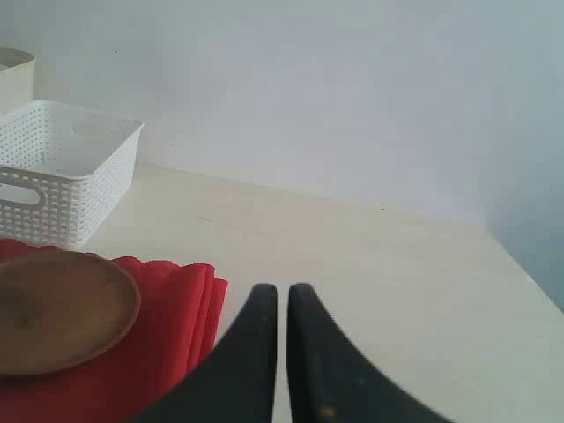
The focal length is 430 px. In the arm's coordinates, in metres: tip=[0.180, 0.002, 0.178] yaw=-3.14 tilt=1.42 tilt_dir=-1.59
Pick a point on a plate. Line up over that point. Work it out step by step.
Plate: pixel (57, 308)
Where the gripper would land: below the picture
Offset right in the picture ≈ -0.147 m
Offset up in the picture ≈ 0.184 m
Picture right, in the arm's axes = (cos(yaw), sin(yaw)) = (cos(-3.14), sin(-3.14)) = (-1.000, -0.002)
Picture up, in the arm's axes = (-sin(yaw), cos(yaw)) = (0.002, -1.000)
Move = offset right * picture right + offset up * picture up = -0.147 * (-1.000, -0.002) + 0.184 * (0.002, -1.000) = (0.147, -0.184) m
Target = tip + move = (0.180, 0.002) + (0.147, -0.184) = (0.327, -0.182) m
Distance to move = sqrt(0.147^2 + (-0.184)^2) = 0.236 m
Lined up to begin with (within 0.02 m)? 0.236 >= 0.02, so no
